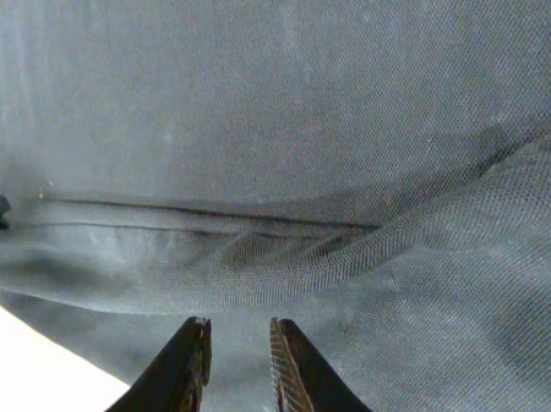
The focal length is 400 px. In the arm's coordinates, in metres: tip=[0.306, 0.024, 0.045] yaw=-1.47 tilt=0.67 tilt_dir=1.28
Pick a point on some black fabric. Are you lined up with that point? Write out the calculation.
Black fabric: at (318, 149)
Where the gripper would land, going straight down: (324, 273)
Offset right in the picture ≈ -0.009 m
Offset up in the picture ≈ 0.040 m
Picture right, in the arm's axes = (cos(yaw), sin(yaw)) = (cos(-1.47), sin(-1.47)) = (0.101, -0.995)
Picture up, in the arm's axes = (-sin(yaw), cos(yaw)) = (0.995, 0.101)
Move = offset right * picture right + offset up * picture up = -0.009 * (0.101, -0.995) + 0.040 * (0.995, 0.101) = (0.039, 0.013) m
New position = tip + move = (0.306, 0.024) + (0.039, 0.013) = (0.345, 0.037) m
Length of the move = sqrt(0.039^2 + 0.013^2) = 0.041 m
Lined up (within 0.02 m)? 0.041 >= 0.02, so no
